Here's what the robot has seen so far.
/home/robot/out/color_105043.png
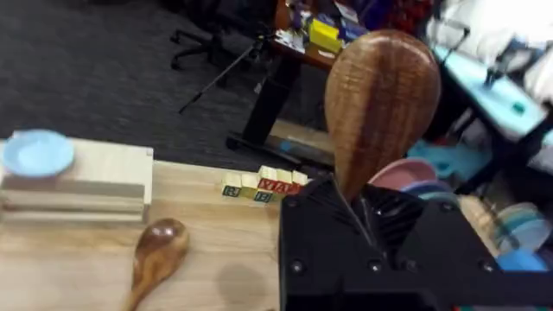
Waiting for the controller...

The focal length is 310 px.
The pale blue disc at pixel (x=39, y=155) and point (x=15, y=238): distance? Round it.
about 4 inches
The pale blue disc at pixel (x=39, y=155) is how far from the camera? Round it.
about 16 inches
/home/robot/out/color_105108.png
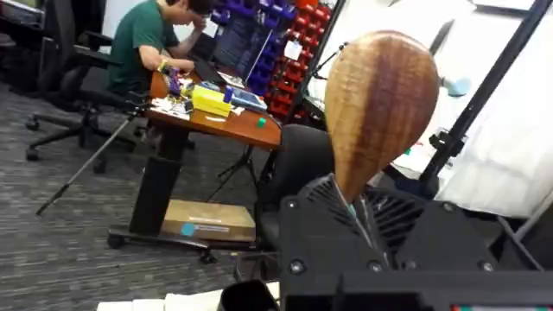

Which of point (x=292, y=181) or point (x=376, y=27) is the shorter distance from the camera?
point (x=292, y=181)
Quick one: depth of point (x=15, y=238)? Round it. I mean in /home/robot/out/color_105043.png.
about 16 inches
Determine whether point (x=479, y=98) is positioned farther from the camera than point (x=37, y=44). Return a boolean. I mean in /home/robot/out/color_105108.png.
false
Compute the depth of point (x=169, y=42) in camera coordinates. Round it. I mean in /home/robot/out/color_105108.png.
about 83 inches
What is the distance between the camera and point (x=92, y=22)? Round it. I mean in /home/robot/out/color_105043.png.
about 92 inches
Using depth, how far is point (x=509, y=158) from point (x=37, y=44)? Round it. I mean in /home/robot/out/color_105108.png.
about 148 inches
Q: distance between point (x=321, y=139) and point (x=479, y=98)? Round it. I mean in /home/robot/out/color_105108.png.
about 26 inches
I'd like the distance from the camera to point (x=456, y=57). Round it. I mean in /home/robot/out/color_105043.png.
about 89 inches
